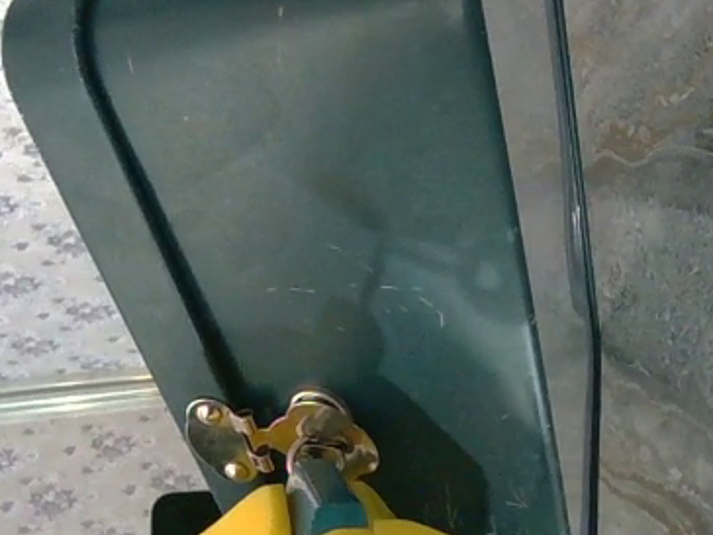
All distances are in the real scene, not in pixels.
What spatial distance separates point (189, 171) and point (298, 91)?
0.025 meters

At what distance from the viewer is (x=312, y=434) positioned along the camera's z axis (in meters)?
0.140

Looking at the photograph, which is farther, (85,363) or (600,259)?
(85,363)

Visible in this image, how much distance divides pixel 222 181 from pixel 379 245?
1.05 inches

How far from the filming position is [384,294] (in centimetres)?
12.4

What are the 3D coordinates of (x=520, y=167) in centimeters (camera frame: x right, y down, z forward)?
(2.5, -1.5, 11.5)

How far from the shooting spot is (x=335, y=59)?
104mm

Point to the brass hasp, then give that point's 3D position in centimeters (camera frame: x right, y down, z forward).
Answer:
(249, 436), at (-2.0, 3.2, 14.5)

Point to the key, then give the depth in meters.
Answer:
[326, 494], 0.123 meters

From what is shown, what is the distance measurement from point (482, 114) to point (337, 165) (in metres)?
0.023

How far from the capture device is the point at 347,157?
0.367ft

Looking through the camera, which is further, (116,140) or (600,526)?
(600,526)

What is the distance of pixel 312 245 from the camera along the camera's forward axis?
12.3cm

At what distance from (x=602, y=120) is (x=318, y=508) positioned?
7.31 inches

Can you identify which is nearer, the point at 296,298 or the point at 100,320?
the point at 296,298

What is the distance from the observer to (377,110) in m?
0.106

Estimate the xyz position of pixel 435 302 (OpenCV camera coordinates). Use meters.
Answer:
(0.013, 0.006, 0.122)

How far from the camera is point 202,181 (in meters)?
0.122

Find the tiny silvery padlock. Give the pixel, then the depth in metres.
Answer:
(318, 418), 0.139 metres

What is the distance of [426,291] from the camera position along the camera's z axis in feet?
0.399
